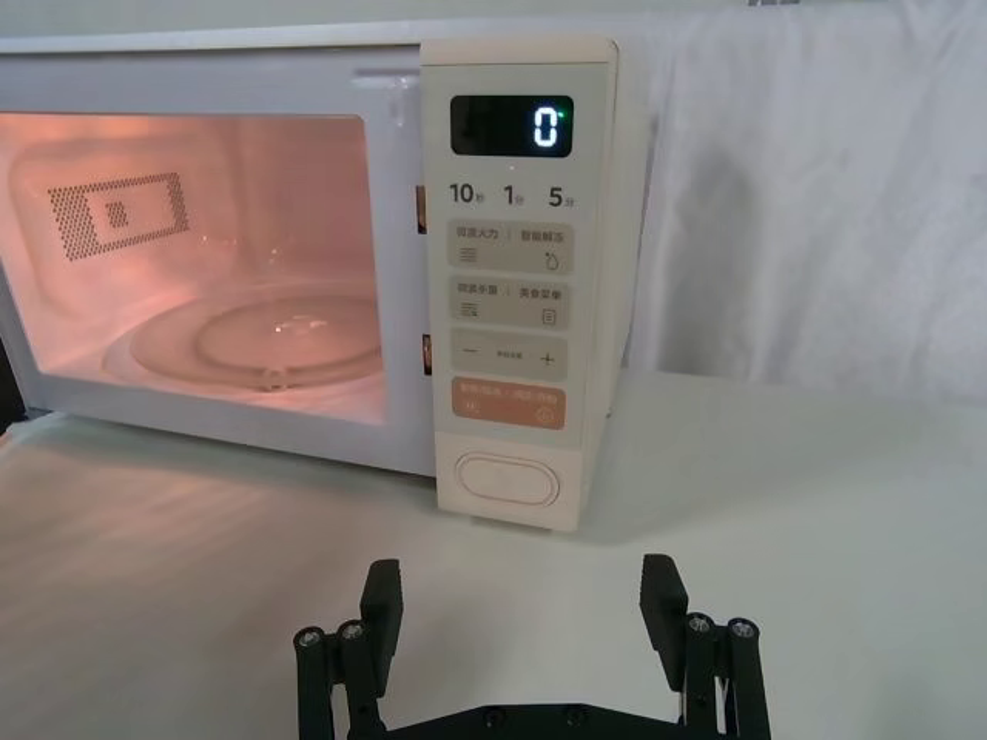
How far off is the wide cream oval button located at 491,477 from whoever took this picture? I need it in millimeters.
About 329 millimeters.
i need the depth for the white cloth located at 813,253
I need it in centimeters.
55.7 centimeters from the camera.
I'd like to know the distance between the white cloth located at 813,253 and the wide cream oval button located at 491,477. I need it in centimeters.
Close to 41.0 centimeters.
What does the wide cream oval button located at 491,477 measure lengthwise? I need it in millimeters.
It's 57 millimeters long.
